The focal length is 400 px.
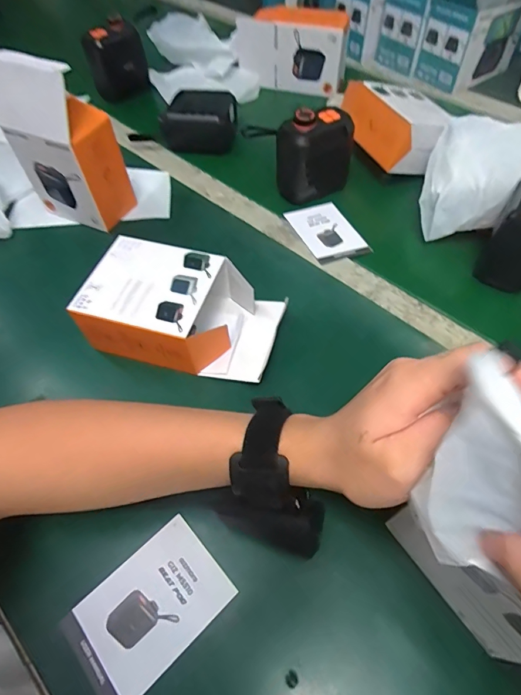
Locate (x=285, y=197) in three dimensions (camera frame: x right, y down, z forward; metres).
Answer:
(0.033, -0.198, 0.530)

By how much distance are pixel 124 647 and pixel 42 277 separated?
0.45 meters

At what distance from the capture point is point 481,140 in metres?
0.44

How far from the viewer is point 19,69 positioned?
14.97 inches

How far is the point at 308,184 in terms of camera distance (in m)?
0.51

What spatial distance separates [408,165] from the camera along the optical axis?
51.1cm

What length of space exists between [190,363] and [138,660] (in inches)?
8.39

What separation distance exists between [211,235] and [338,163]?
7.24 inches

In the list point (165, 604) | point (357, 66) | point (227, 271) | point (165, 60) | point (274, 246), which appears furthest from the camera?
point (165, 60)

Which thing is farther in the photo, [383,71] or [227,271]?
[383,71]

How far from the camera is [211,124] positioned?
564mm

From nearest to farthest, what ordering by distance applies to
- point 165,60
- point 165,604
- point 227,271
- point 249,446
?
point 249,446
point 165,604
point 227,271
point 165,60

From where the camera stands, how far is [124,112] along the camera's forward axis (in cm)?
72.1

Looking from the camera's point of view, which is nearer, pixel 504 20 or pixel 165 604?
pixel 165 604

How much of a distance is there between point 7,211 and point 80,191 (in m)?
0.13

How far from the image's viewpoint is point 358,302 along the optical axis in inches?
16.46

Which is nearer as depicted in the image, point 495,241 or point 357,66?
point 495,241

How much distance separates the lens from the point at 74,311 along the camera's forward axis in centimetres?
34.1

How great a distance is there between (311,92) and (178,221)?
379mm

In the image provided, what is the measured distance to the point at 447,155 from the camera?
1.483 feet

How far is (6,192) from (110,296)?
0.31m

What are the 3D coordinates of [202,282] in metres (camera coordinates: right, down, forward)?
(-0.052, -0.058, 0.362)

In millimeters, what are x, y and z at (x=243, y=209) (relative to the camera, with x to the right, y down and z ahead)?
(-22, -180, 525)
